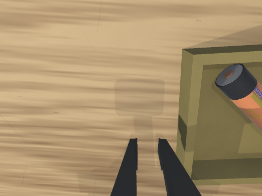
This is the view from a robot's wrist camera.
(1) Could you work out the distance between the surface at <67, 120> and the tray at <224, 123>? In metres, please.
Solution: 0.134 metres
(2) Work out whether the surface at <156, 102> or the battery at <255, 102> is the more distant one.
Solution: the surface at <156, 102>
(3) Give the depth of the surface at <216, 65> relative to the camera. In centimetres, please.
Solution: 13.6 centimetres
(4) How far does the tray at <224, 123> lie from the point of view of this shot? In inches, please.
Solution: 6.1 inches
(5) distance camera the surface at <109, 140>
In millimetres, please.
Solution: 165 millimetres
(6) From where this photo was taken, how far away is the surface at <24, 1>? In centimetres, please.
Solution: 12.2 centimetres
